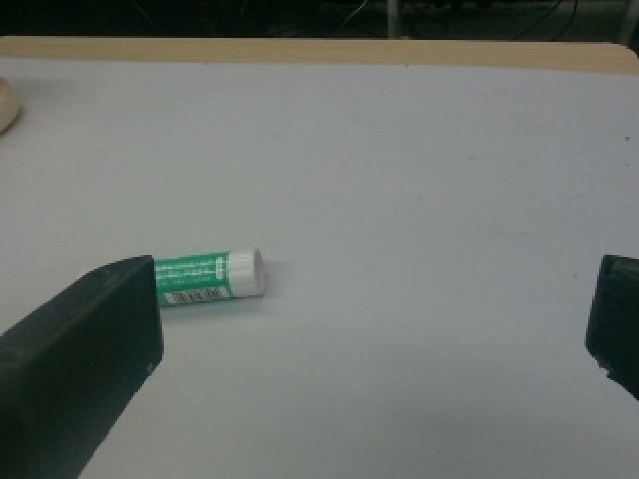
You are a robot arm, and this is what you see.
Q1. how wide would u say the white cap at (247, 277) is
A1. 0.7 inches.

Q2. What's the depth to the white cap at (247, 277)?
A2. 8.8 inches.

Q3. distance camera the green glue stick
A3. 8.8 inches.

